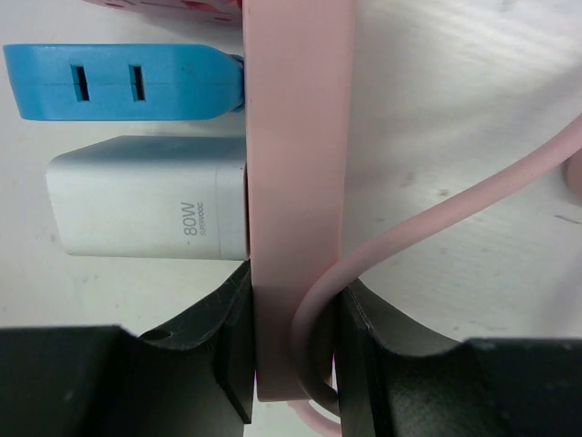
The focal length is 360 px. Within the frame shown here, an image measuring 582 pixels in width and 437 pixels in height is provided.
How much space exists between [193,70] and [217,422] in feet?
0.274

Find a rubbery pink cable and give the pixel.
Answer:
(439, 228)

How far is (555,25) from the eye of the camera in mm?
113

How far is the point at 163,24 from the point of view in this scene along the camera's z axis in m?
0.139

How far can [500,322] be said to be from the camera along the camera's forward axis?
16.0 centimetres

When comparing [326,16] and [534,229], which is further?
[534,229]

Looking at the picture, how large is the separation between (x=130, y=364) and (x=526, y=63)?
0.469 feet

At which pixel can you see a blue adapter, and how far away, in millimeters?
[117, 83], 93 millimeters

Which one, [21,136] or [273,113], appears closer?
[273,113]

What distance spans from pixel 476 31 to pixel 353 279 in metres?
0.092

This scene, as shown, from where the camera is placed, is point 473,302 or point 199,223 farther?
point 473,302

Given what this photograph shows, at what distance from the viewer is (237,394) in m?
0.091

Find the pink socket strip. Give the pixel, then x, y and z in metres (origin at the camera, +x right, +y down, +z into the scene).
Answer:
(292, 136), at (0.000, -0.023, 0.102)

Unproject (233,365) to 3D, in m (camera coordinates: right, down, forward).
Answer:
(-0.013, 0.035, 0.084)

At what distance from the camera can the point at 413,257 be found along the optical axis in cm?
15.7

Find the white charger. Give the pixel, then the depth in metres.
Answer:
(150, 209), 0.109 metres

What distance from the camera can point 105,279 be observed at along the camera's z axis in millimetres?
201

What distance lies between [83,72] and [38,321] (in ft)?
0.658

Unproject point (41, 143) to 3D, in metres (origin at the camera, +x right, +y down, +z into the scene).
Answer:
(-0.119, -0.036, 0.173)

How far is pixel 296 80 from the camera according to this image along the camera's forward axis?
0.097 meters

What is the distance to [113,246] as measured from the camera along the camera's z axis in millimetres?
114
